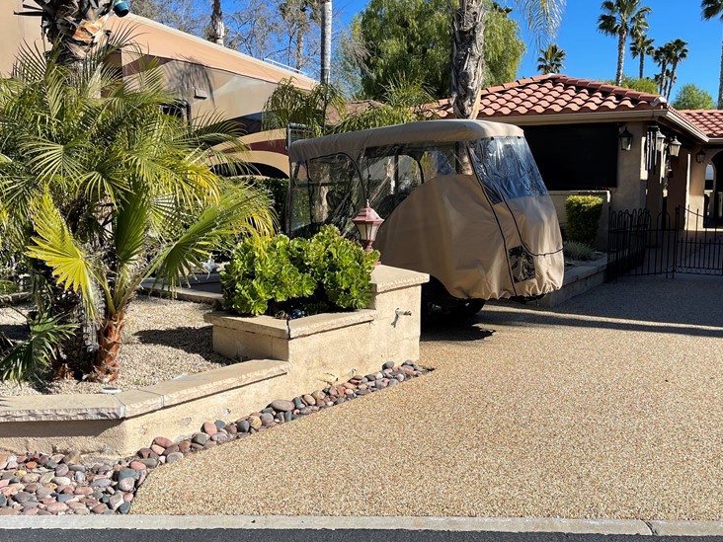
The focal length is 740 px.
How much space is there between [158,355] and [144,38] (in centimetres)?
601

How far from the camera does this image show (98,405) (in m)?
4.59

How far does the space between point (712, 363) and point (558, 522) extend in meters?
4.21

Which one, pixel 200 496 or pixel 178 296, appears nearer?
pixel 200 496

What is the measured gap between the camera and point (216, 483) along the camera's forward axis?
4327 mm

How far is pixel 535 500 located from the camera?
13.5ft

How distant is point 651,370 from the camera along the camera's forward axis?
6.98 meters

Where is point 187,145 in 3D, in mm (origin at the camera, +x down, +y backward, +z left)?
(-931, -5481, 1291)

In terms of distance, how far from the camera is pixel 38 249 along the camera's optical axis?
4629mm

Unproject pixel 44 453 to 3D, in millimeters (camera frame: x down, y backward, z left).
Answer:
(1133, -4635, 1964)

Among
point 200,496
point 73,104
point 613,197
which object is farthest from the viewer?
point 613,197

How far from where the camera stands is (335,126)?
42.0 ft

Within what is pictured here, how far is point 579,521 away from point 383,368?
317cm

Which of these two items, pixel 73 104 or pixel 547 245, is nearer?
pixel 73 104

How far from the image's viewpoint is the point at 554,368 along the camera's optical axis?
703cm

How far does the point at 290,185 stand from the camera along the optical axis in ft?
31.7

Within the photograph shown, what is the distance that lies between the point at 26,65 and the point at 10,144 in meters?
0.86

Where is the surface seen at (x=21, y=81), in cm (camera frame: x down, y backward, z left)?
(-139, -541, 248)

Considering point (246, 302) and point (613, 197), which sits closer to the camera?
point (246, 302)

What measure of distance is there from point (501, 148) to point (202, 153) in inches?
136

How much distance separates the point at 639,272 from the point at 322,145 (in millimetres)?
7466

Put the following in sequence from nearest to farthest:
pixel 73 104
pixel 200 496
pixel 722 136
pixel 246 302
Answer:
pixel 200 496, pixel 73 104, pixel 246 302, pixel 722 136

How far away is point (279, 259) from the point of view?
6469 mm
